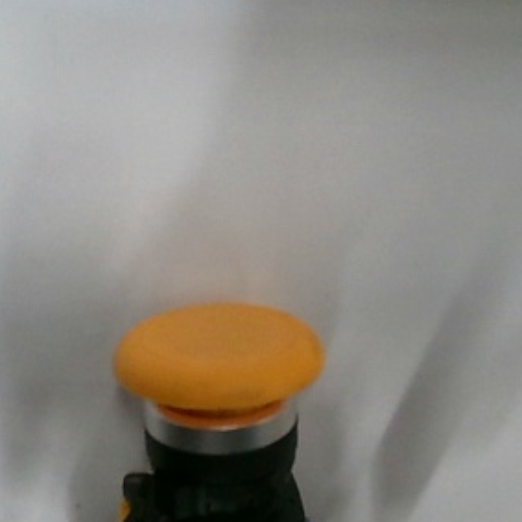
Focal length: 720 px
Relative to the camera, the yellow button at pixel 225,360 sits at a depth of 13.4 cm.
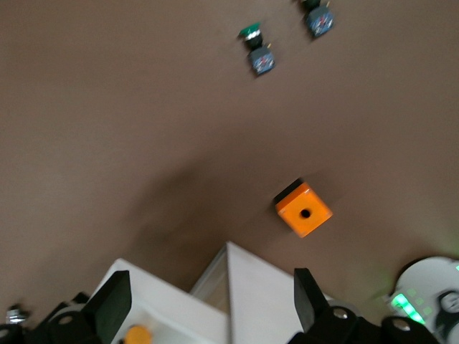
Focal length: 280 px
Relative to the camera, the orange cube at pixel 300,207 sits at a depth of 52.8 cm.
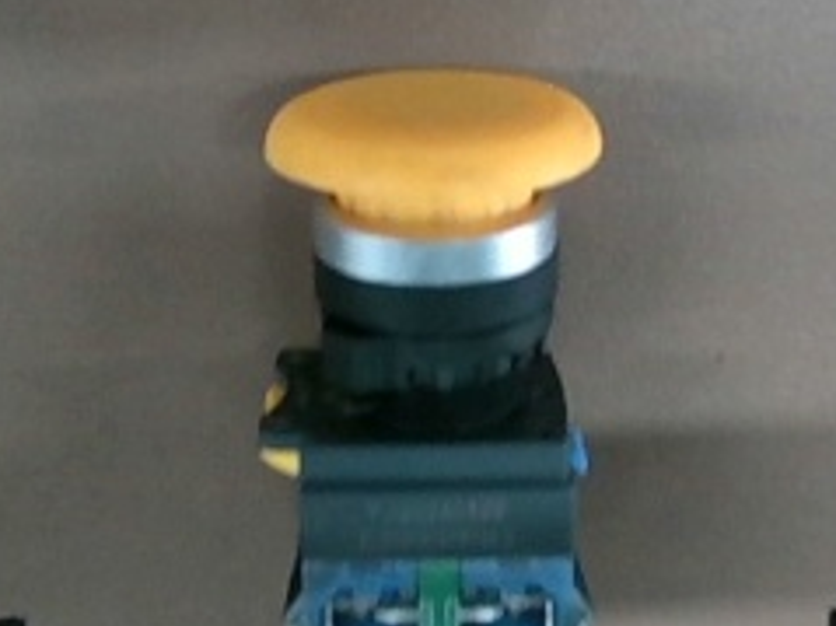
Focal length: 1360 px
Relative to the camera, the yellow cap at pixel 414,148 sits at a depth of 15.4 cm.
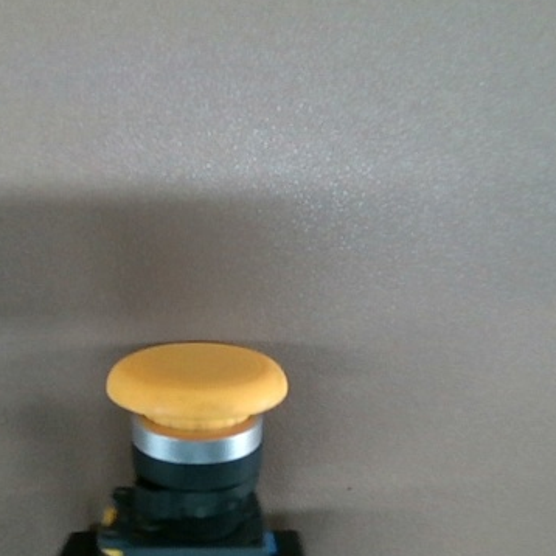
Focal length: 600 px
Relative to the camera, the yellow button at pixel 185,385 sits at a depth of 12.8 cm.
